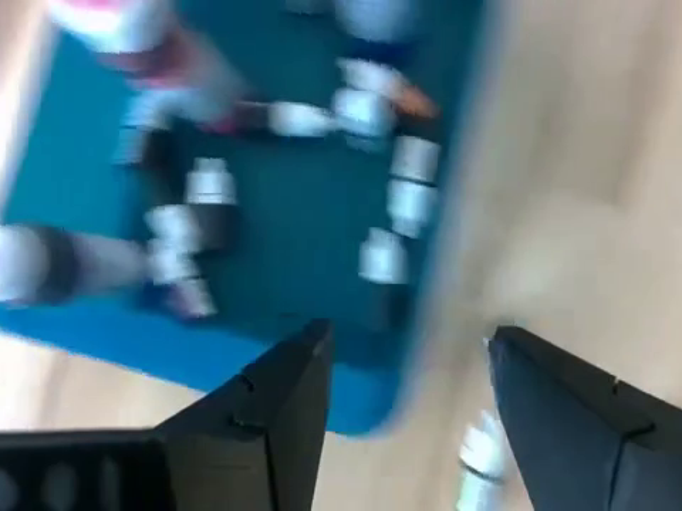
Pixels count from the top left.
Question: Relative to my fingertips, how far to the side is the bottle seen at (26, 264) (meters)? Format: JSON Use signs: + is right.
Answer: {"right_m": -0.143}

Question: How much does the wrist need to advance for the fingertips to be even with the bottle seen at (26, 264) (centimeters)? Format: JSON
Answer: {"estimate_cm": 6.6}

